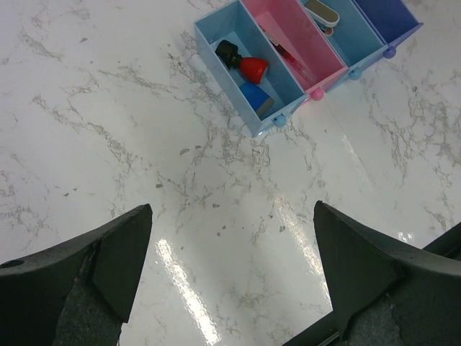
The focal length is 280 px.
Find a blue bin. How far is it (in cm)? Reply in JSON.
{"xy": [231, 23], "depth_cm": 42.5}
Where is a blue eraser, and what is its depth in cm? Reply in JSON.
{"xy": [260, 101], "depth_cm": 41.3}
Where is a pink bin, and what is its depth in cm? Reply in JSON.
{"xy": [284, 18], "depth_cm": 43.9}
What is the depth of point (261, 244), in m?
0.411
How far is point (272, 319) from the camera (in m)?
0.397
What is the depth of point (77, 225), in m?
0.381
